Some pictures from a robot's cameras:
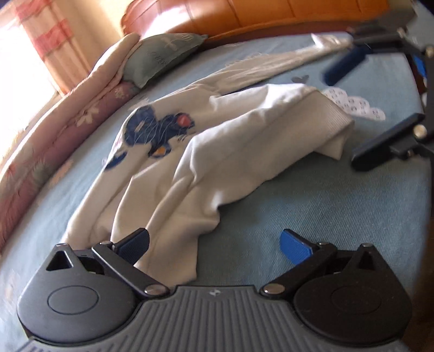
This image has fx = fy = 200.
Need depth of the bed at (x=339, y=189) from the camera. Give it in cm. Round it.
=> 16
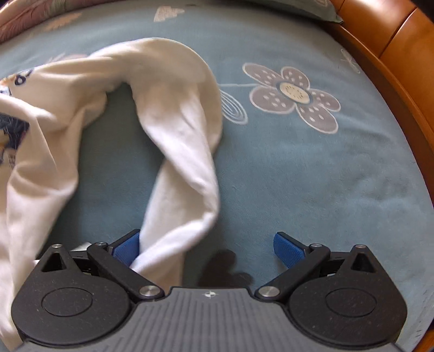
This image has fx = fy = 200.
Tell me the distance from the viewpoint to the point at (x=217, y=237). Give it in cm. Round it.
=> 15
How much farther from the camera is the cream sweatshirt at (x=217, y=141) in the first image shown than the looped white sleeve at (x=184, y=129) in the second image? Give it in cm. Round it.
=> 3
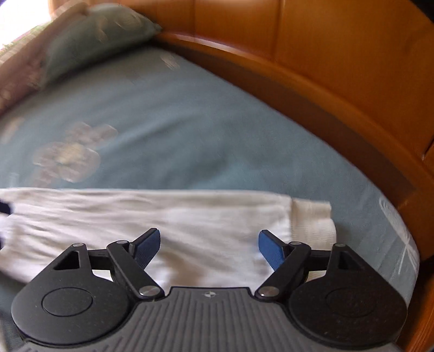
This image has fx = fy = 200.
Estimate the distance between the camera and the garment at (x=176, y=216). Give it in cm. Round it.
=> 17
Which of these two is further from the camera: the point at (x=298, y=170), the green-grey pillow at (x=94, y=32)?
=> green-grey pillow at (x=94, y=32)
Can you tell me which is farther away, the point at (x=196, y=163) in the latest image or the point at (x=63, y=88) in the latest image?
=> point at (x=63, y=88) in the latest image
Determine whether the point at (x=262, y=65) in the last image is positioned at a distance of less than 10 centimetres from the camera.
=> no
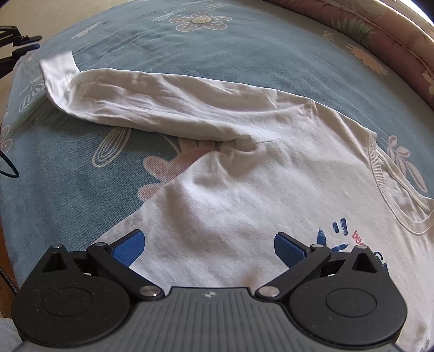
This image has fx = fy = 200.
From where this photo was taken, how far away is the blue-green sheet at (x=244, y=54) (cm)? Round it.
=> 30
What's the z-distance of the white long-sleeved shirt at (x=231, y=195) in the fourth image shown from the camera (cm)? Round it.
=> 19
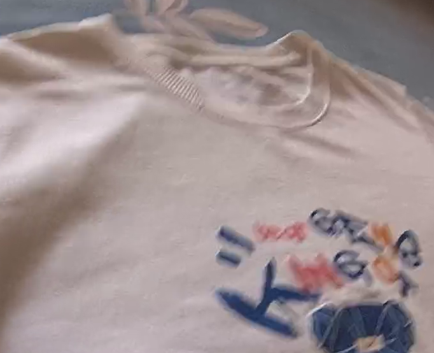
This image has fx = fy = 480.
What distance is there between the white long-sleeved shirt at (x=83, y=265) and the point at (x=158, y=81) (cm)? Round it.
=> 13
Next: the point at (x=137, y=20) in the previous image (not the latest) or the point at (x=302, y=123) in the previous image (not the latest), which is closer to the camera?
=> point at (x=302, y=123) in the previous image (not the latest)
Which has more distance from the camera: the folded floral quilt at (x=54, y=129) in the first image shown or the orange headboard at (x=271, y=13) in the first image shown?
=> folded floral quilt
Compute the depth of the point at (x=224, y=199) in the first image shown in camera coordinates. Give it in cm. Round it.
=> 18
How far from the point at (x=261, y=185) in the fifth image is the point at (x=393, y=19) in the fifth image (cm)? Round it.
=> 45
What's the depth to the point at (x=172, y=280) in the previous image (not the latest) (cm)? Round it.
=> 15
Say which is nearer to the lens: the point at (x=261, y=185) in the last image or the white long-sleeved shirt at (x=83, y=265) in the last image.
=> white long-sleeved shirt at (x=83, y=265) in the last image
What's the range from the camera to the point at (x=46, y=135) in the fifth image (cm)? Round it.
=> 21
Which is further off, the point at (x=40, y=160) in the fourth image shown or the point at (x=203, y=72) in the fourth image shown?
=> point at (x=203, y=72) in the fourth image shown
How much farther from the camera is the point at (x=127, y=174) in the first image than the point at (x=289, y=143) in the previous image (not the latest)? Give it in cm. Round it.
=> 4
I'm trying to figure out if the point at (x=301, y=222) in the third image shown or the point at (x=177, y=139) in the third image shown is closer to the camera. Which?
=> point at (x=301, y=222) in the third image shown
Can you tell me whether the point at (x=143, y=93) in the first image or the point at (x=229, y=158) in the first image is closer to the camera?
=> point at (x=229, y=158) in the first image
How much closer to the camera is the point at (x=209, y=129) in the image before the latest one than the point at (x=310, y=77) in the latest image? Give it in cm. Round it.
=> 14
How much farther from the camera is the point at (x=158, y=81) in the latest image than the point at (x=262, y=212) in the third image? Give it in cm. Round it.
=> 10
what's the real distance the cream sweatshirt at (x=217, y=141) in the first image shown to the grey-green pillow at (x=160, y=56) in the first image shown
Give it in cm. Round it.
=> 81
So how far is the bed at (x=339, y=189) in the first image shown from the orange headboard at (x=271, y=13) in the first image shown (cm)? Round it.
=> 79
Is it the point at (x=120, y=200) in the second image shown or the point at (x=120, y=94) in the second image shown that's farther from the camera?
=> point at (x=120, y=94) in the second image shown
